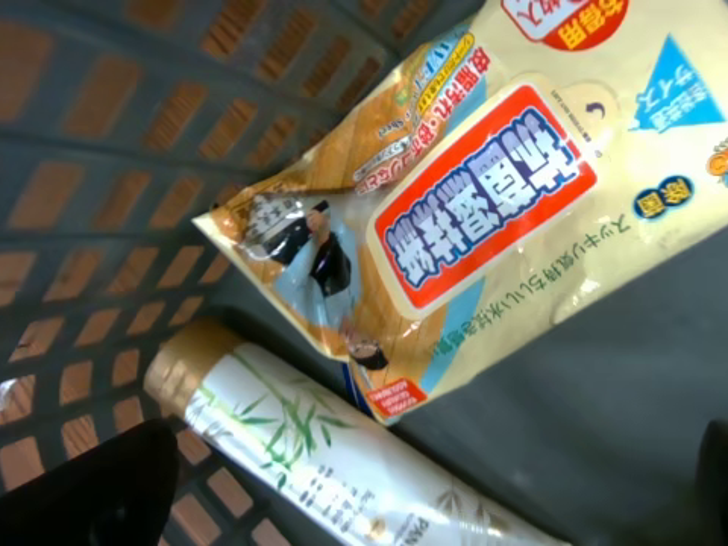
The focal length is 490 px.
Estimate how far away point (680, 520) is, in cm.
21.0
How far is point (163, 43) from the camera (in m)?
0.131
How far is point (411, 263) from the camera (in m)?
0.197
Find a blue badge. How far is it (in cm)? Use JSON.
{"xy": [675, 100], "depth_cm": 16.2}
